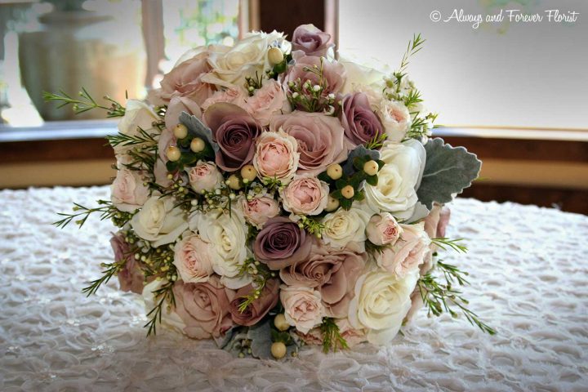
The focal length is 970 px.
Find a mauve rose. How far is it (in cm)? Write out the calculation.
Pixel: (328, 275)
Edge pixels: (280, 274), (358, 275)
Apparent span = √((358 - 280)² + (275 - 274)²) = 78 px
Actual span ≈ 6.1 cm
Distance = focal length · actual span / apparent span = 970 · 6.1 / 78 = 75.9 cm
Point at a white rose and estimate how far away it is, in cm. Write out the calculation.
Pixel: (243, 59)
Edge pixels: (202, 80), (284, 37)
Apparent span = √((284 - 202)² + (80 - 37)²) = 93 px
Actual span ≈ 7.4 cm
Distance = focal length · actual span / apparent span = 970 · 7.4 / 93 = 77.2 cm
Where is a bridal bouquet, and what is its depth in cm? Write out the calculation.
Pixel: (281, 198)
Edge pixels: (46, 96), (464, 247)
Apparent span = √((464 - 46)² + (247 - 96)²) = 444 px
Actual span ≈ 34.9 cm
Distance = focal length · actual span / apparent span = 970 · 34.9 / 444 = 76.2 cm
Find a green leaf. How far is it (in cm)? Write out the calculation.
Pixel: (446, 172)
Edge pixels: (423, 203), (464, 148)
Apparent span = √((464 - 423)² + (203 - 148)²) = 69 px
Actual span ≈ 5.6 cm
Distance = focal length · actual span / apparent span = 970 · 5.6 / 69 = 78.7 cm
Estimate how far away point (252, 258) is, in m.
0.754
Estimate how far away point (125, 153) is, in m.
0.791
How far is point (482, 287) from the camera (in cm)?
88.1
